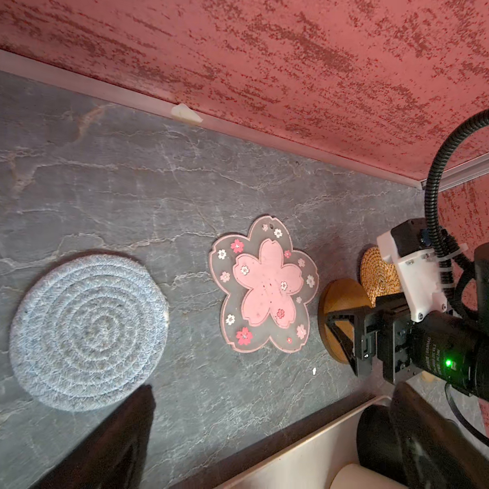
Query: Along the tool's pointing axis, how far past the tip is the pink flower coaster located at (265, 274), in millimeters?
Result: 212 millimeters
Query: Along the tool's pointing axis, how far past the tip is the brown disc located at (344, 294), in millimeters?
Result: 251 millimeters
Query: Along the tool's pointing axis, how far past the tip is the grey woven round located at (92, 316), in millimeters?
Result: 104 millimeters
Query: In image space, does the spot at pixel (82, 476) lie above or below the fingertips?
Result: below
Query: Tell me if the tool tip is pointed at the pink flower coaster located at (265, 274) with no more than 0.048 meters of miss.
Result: no
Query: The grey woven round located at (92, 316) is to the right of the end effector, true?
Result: no
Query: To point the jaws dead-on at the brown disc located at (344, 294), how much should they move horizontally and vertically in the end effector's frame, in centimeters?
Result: 10.2 centimeters to the right, 14.7 centimeters down
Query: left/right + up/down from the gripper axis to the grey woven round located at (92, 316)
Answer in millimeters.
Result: 140 millimeters to the left, 56 millimeters down
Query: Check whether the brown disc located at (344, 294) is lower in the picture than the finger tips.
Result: no
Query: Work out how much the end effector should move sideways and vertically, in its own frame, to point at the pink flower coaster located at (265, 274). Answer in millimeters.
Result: 8 millimeters to the left, 90 millimeters down
